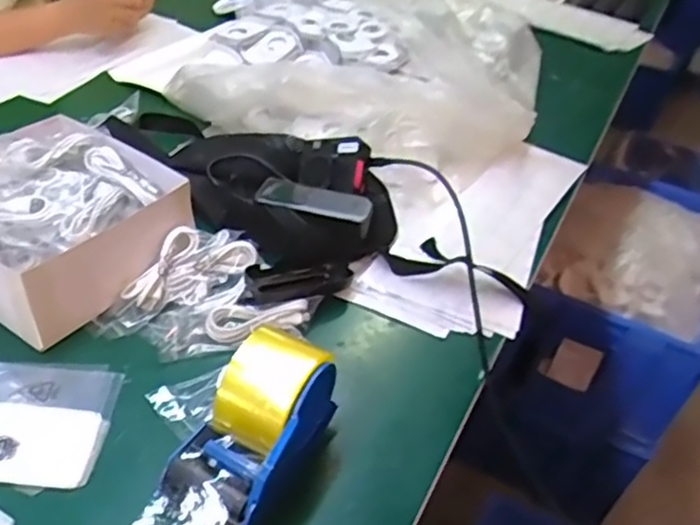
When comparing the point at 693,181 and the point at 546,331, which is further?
the point at 693,181

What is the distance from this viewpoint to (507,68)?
3.683ft

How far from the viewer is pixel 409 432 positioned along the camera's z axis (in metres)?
0.566

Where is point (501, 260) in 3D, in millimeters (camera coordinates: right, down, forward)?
(172, -2, 763)

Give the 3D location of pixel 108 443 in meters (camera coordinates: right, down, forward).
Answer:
(-0.195, 0.146, 0.518)

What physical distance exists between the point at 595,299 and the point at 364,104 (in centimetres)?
59.0

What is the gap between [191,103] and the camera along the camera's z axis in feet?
3.114

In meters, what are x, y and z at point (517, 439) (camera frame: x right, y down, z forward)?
(0.339, 0.361, 1.344)

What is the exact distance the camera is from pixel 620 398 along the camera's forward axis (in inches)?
48.84

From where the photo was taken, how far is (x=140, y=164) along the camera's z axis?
70.1 centimetres

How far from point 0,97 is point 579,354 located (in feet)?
3.416

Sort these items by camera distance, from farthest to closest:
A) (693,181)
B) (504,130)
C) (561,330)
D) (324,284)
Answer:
(693,181) > (561,330) > (504,130) > (324,284)

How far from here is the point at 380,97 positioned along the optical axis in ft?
3.062

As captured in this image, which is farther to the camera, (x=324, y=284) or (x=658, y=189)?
(x=658, y=189)

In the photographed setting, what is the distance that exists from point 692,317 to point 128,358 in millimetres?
1015

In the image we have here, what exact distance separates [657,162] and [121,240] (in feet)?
7.014

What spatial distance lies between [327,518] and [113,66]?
0.837 meters

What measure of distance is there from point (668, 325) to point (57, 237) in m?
1.007

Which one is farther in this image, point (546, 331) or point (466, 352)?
point (546, 331)

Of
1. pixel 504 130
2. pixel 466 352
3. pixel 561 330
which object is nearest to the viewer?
pixel 466 352

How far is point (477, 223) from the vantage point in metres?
0.793

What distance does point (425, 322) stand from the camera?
674 millimetres

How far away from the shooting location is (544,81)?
119.6 centimetres
